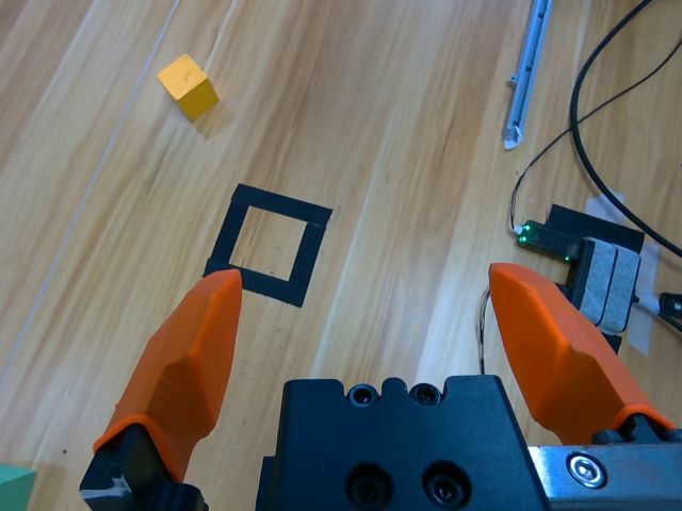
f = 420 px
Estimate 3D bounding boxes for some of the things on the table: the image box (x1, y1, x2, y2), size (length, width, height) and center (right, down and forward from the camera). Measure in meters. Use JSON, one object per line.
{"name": "yellow cube", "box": [158, 54, 220, 120], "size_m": [0.046, 0.040, 0.039], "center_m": [-0.157, -0.172, 0.438]}

